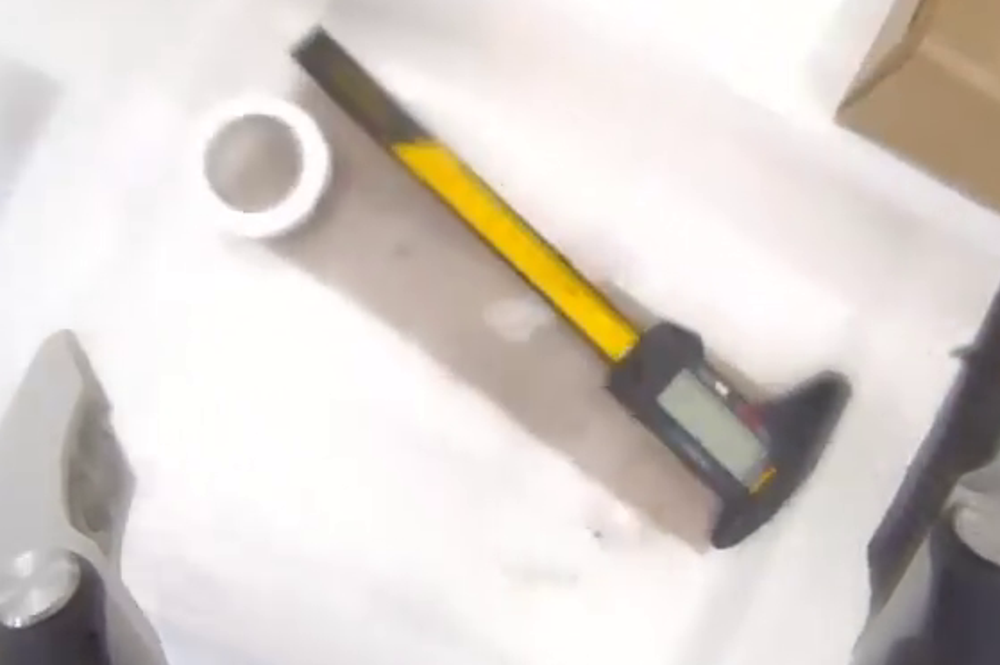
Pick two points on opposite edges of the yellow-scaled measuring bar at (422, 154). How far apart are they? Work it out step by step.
Real size ~ 15.9 cm
Opposite edges: (303, 42), (628, 349)
Size in pixels = sqrt((628 - 303)**2 + (349 - 42)**2) = 447 px
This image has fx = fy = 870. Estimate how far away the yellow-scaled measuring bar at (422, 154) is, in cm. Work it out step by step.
Depth = focal length * real size / size in pixels = 870 * 15.9 / 447 = 30.9 cm
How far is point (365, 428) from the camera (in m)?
0.304
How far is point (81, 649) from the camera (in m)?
0.076
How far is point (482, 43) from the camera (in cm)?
31.9
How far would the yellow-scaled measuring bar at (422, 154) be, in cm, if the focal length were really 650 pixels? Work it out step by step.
Depth = focal length * real size / size in pixels = 650 * 15.9 / 447 = 23.1 cm
